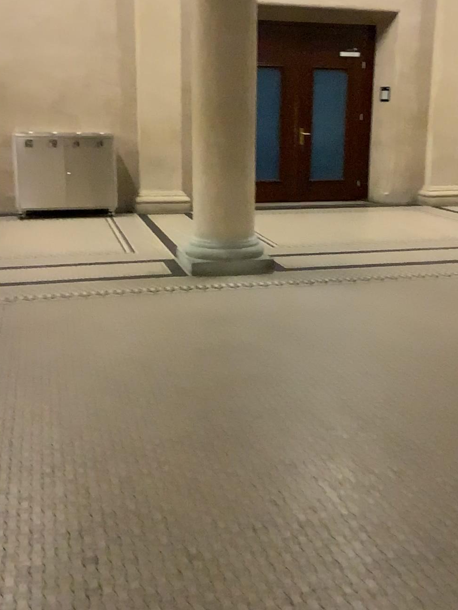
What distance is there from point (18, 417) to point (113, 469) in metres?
0.70

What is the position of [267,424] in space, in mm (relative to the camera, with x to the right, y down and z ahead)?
(171, 521, 3316)

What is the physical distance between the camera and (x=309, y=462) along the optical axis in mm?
2979

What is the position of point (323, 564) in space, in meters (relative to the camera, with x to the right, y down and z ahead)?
(0.29, 0.79, 2.33)

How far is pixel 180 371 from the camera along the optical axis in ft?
12.9

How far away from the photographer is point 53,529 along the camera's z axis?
2.54m

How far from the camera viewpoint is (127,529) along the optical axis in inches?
99.6

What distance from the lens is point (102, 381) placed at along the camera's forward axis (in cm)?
380

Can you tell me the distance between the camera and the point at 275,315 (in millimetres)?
4963

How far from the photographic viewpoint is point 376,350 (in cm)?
430

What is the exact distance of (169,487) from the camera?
2791mm

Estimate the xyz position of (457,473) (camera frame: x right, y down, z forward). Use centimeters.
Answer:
(88, 65, 289)

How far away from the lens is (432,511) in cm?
262
